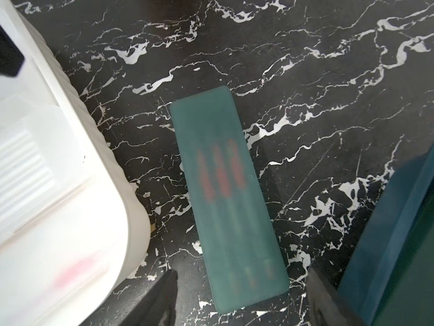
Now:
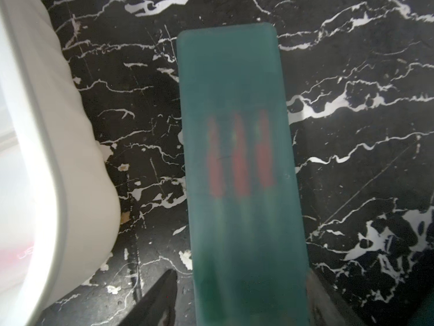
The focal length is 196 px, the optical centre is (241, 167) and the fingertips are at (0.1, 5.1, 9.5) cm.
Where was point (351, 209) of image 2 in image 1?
[303, 191]
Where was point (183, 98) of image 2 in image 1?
[179, 141]
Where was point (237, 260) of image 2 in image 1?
[229, 236]
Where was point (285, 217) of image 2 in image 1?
[256, 204]
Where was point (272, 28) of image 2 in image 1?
[227, 88]
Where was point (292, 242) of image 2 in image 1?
[263, 219]
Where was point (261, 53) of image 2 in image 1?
[222, 105]
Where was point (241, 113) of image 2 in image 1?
[217, 144]
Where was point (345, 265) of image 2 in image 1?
[305, 229]
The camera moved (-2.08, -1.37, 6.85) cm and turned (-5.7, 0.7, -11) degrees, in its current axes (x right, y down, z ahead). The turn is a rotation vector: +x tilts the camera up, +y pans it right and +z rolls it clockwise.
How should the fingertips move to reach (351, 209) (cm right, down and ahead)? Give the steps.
Same point in image 1: (303, 191)
Lens distortion: small
Corrected for the turn = (303, 191) rotated by (5.7, -0.7, 11) degrees = (296, 182)
Shift in x = 296 - 351 = -55 px
Pixels from centre = 296 - 241 = 55 px
Depth = (focal length · move right - pixels from centre · move ahead) / shift = (196 · (-2.08) - 55 · 6.85) / (-55) = (-407.68 - 376.75) / (-55) = -784.43 / (-55) = 14.3 cm
Right of the camera ≈ 8.0 cm
Down from the camera ≈ 2.8 cm
From the fingertips = (right, down, depth) - fingertips = (8.0, 2.8, 14.3) - (0.1, 5.1, 9.5) = (7.9, -2.3, 4.8) cm
Between the fingers? no
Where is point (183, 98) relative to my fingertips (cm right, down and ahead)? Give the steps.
Same point in image 1: (179, 141)
Lens distortion: small, but non-square pixels can throw off triangulation
Estimated depth ≈ 12.1 cm
Right of the camera ≈ -3.6 cm
Down from the camera ≈ -4.0 cm
From the fingertips = (right, down, depth) - fingertips = (-3.6, -4.0, 12.1) - (0.1, 5.1, 9.5) = (-3.7, -9.1, 2.6) cm
Between the fingers? no
